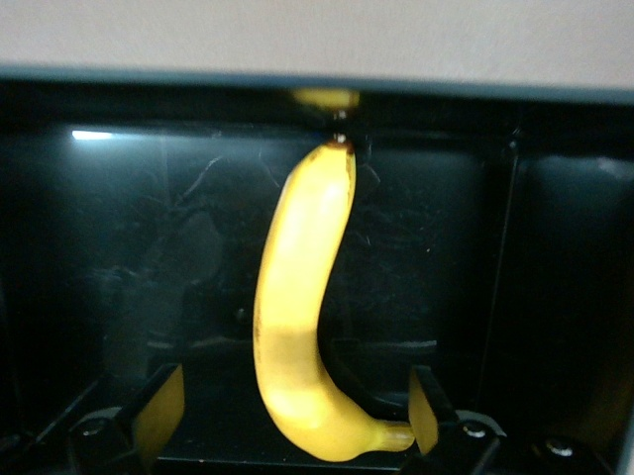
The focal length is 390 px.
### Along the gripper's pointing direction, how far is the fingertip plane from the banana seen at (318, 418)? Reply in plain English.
Measured along the approach axis, the fingertips are short of the banana seen at (318, 418) by 0.039 m.

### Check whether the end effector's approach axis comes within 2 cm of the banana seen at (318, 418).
nope

